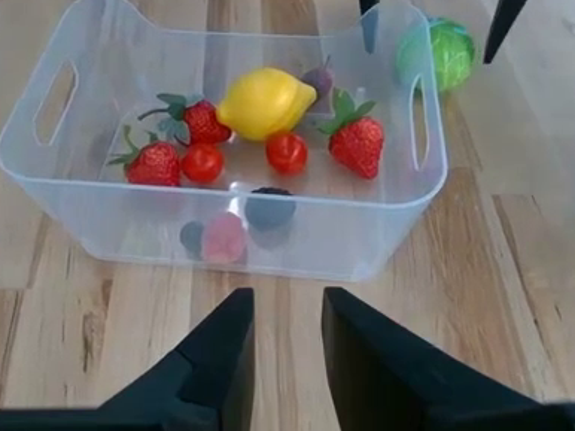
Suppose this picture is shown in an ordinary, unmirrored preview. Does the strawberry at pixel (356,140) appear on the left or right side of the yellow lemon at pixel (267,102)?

right

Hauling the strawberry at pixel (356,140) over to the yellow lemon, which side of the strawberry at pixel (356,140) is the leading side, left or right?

left

